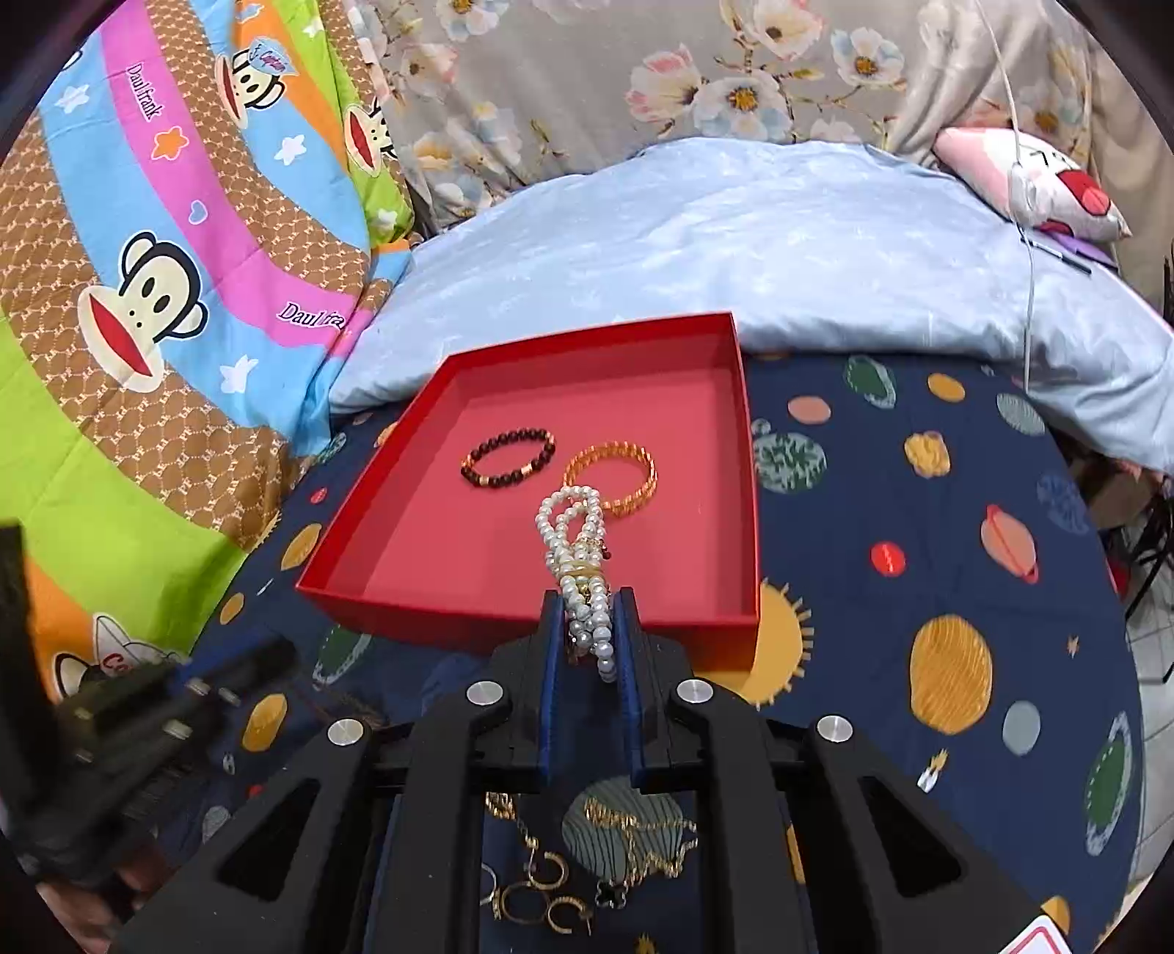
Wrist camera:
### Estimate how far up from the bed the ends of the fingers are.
8 centimetres.

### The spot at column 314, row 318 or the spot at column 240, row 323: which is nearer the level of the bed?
The spot at column 314, row 318.

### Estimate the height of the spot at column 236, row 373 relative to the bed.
12 centimetres.

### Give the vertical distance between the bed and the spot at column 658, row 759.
12 centimetres.

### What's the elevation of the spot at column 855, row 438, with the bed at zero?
0 centimetres.

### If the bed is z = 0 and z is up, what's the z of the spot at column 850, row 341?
2 centimetres.

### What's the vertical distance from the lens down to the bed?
19 centimetres.

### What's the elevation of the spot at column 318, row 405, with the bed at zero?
4 centimetres.

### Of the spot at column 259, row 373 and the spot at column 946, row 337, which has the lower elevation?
The spot at column 946, row 337.

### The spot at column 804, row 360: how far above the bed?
0 centimetres.

